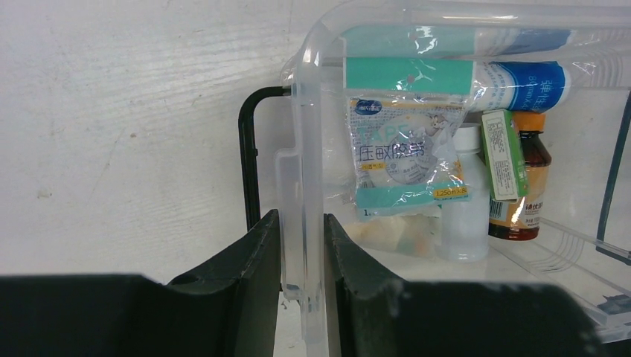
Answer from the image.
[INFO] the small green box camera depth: 20.5 centimetres
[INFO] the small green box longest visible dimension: 6.0 centimetres
